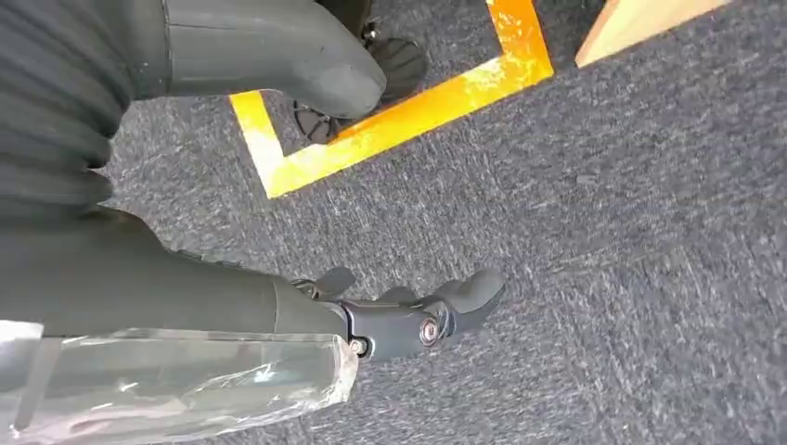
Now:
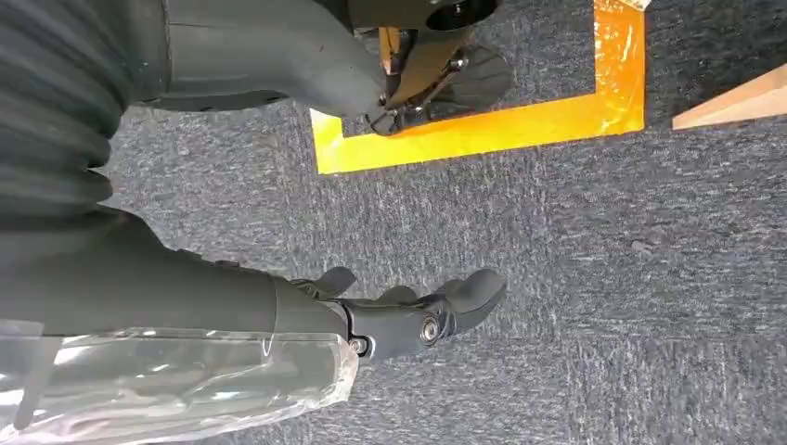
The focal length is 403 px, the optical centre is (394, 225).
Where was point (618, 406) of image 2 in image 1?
[613, 338]
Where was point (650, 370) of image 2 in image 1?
[629, 293]
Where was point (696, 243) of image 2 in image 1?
[630, 162]
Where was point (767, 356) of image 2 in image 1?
[721, 246]
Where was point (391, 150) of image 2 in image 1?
[332, 156]
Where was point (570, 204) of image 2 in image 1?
[511, 159]
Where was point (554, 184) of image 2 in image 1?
[492, 144]
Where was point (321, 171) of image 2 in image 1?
[270, 195]
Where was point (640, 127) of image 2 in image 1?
[551, 73]
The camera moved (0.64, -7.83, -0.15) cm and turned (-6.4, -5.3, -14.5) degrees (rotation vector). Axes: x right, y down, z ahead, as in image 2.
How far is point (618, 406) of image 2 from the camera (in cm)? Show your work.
Match in image 1: (613, 338)
Lens distortion: small
Without the rotation = (613, 338) rotated by (6.4, 5.3, 14.5) degrees = (624, 352)
Parallax in y = 352 - 406 = -54 px
Pixels from centre = 352 - 225 = 127 px
Depth = (focal length · move down - pixels from centre · move ahead) / parallax = (403 · (-7.83) - 127 · (-0.15)) / (-54) = (-3155.49 - (-19.05)) / (-54) = -3136.44 / (-54) = 58.1 cm
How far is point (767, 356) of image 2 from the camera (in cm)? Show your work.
Match in image 1: (721, 246)
Lens distortion: small
Without the rotation = (721, 246) rotated by (6.4, 5.3, 14.5) degrees = (772, 293)
Parallax in y = 293 - 356 = -63 px
Pixels from centre = 293 - 225 = 68 px
Depth = (focal length · move down - pixels from centre · move ahead) / parallax = (403 · (-7.83) - 68 · (-0.15)) / (-63) = (-3155.49 - (-10.2)) / (-63) = -3145.29 / (-63) = 49.9 cm
